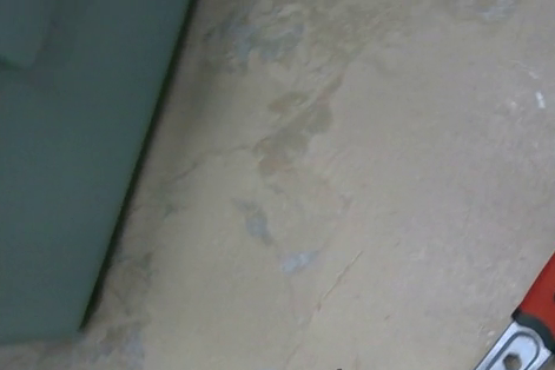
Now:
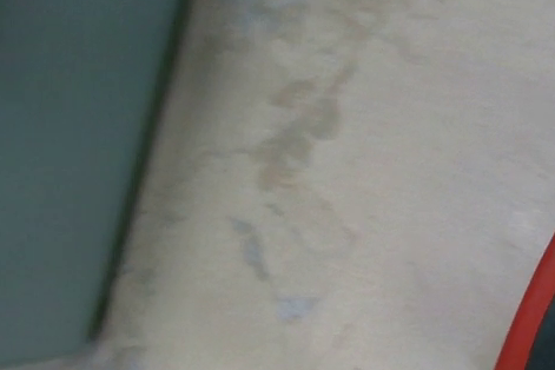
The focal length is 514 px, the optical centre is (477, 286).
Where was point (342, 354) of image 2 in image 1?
[345, 288]
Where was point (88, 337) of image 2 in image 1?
[82, 322]
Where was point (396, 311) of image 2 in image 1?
[387, 249]
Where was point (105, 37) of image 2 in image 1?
[123, 59]
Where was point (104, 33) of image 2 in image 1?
[123, 56]
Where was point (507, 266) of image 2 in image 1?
[468, 205]
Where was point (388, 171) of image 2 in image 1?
[374, 151]
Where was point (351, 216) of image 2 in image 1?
[345, 186]
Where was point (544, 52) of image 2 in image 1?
[483, 67]
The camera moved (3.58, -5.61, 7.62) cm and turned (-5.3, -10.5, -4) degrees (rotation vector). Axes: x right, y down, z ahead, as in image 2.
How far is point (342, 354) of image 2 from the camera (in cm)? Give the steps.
In image 1: (345, 288)
Lens distortion: small
Without the rotation = (345, 288) rotated by (5.3, 10.5, 4) degrees = (443, 235)
Parallax in y = 235 − 354 = -119 px
Pixels from centre = 235 − 286 = -51 px
Depth = (focal length × move down − pixels from centre × move ahead) ÷ parallax = (514 × (-5.61) − (-51) × 7.62) ÷ (-119) = (-2883.54 − (-388.62)) ÷ (-119) = -2494.92 ÷ (-119) = 21.0 cm
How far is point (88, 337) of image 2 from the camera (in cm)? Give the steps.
In image 1: (82, 322)
Lens distortion: too large to triangulate
Depth ≈ 30.4 cm
